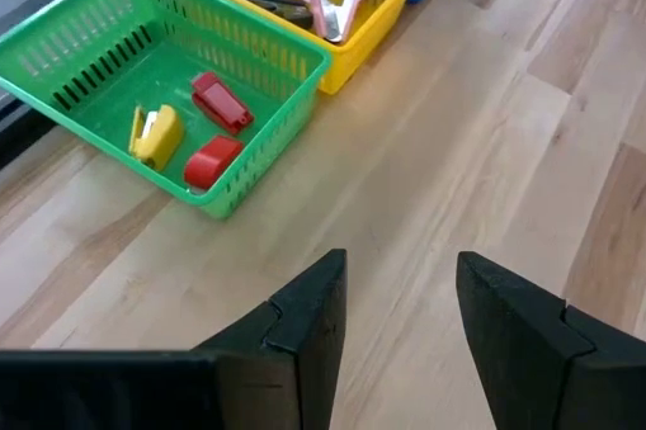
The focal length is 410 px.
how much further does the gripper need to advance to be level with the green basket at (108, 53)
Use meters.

0.183 meters.

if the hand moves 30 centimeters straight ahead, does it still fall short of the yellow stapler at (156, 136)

no

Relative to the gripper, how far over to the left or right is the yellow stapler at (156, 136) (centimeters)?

Roughly 13.3 centimeters left.

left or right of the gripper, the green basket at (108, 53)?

It's left for the green basket at (108, 53).

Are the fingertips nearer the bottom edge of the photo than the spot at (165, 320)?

No.

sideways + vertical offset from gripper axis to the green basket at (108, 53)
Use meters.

Go 0.178 meters left and 0.058 meters up.

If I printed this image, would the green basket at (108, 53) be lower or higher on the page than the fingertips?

The green basket at (108, 53) is higher in the image.

